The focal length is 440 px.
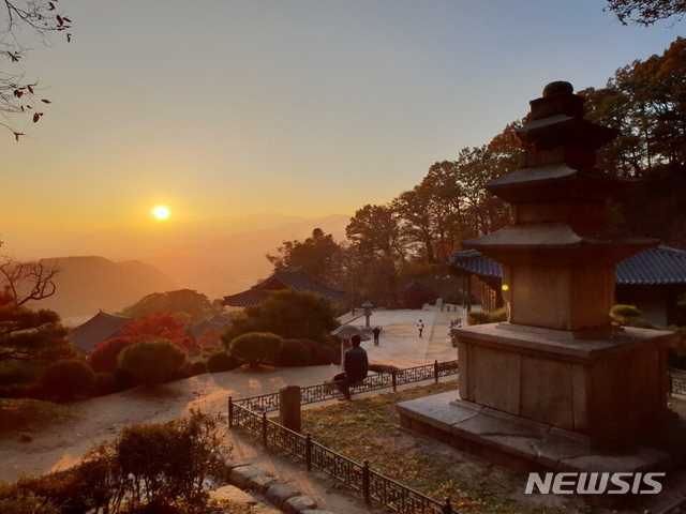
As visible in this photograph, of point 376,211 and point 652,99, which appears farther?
point 376,211

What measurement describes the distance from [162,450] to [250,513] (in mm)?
1574

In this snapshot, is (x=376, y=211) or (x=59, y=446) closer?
(x=59, y=446)

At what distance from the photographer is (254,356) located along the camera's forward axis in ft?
62.1

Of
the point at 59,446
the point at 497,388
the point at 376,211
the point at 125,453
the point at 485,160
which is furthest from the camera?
the point at 376,211

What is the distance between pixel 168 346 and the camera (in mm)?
16672

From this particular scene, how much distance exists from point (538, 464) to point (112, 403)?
42.7 feet

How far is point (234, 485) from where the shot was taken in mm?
7531

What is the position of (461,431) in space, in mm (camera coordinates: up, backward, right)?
(-3159, -8062, 2148)

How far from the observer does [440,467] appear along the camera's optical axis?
7578mm

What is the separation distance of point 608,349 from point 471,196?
47.5 meters

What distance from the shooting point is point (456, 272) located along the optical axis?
23.2 metres

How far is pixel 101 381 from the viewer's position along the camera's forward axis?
611 inches

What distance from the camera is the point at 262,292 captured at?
3331 centimetres

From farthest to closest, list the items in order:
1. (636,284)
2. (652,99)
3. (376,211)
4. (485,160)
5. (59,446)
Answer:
(376,211), (485,160), (652,99), (636,284), (59,446)

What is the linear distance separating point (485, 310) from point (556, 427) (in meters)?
26.0

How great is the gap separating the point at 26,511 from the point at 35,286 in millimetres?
11058

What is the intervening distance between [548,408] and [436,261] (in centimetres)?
5275

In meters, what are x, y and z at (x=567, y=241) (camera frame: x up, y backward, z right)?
(0.26, -7.41, 3.75)

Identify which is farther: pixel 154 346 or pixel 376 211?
pixel 376 211

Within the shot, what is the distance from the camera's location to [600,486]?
627 cm

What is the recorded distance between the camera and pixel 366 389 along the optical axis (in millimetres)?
13602

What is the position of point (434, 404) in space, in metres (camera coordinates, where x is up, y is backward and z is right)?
(-3.11, -9.39, 1.94)
